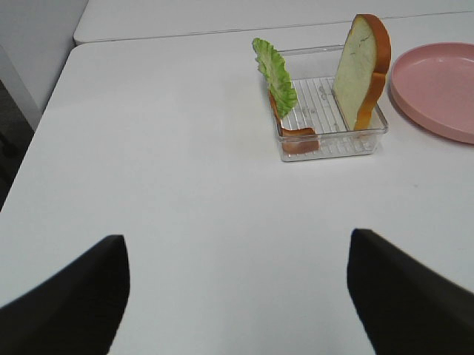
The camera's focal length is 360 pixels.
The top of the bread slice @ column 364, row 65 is 13.8 cm above the tabletop.
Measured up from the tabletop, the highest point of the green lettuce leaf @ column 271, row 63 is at 9.1 cm.
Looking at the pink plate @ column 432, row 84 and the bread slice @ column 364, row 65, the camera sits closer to the bread slice.
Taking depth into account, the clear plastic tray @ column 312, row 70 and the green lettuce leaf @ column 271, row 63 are 12.9 cm apart.
